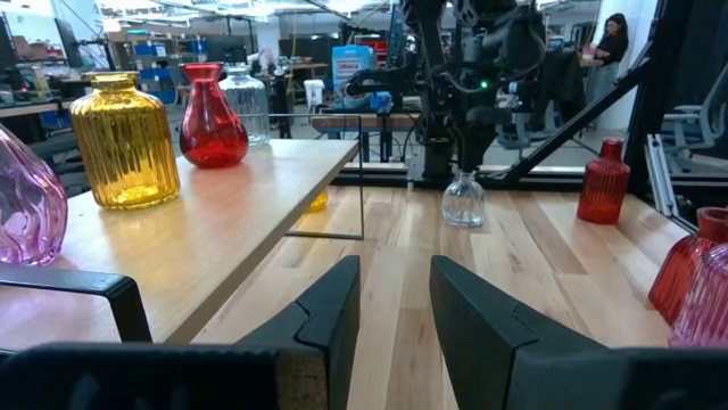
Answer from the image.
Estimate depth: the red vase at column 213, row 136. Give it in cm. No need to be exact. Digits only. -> 36
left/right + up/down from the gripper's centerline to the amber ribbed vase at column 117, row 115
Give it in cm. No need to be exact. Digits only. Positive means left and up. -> [18, 3]
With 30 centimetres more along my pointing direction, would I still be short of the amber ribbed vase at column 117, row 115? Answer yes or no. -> no
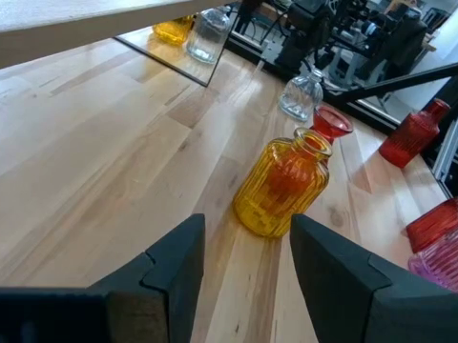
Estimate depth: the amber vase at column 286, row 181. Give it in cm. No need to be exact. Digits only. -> 25
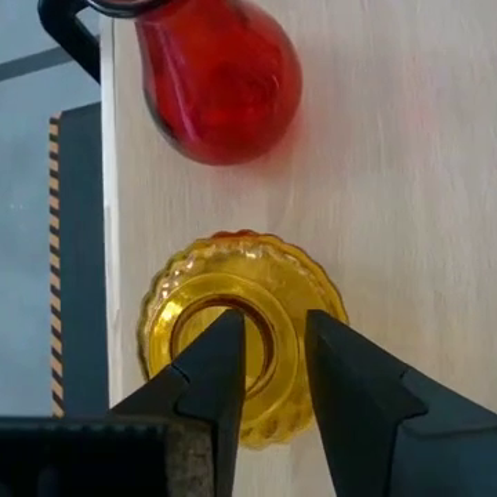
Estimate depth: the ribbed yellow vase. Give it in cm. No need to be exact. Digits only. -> 12
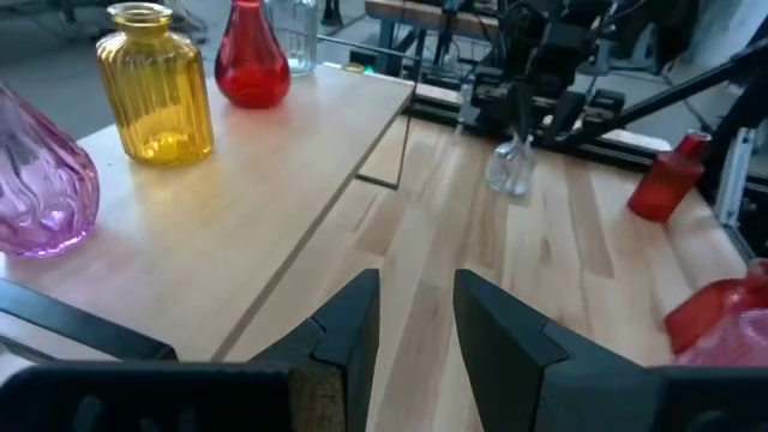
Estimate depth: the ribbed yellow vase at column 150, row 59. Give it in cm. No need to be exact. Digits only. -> 23
